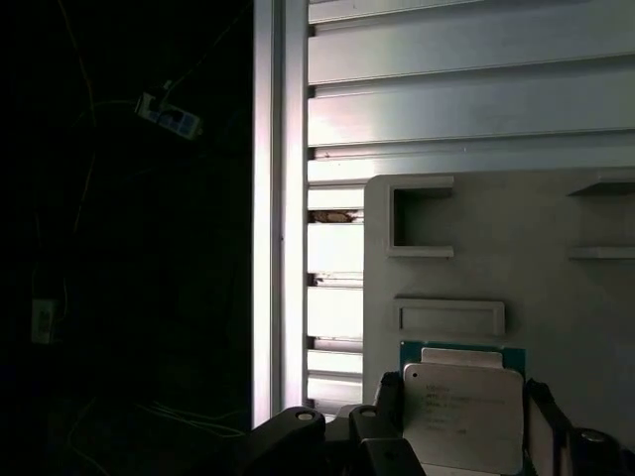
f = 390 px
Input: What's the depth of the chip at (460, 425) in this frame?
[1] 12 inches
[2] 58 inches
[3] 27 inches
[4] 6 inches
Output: [4]
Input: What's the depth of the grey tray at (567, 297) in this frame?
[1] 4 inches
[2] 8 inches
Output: [2]
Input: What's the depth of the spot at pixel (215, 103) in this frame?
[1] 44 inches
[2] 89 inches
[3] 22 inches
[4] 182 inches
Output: [1]
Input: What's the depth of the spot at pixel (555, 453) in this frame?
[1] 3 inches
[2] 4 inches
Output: [2]
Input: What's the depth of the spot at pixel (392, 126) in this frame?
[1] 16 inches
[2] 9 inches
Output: [2]
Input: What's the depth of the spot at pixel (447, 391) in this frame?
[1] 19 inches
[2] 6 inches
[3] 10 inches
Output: [2]
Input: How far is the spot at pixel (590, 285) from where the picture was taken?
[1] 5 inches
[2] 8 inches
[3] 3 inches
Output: [2]
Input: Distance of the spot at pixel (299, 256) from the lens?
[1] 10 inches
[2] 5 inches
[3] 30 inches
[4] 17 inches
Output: [1]
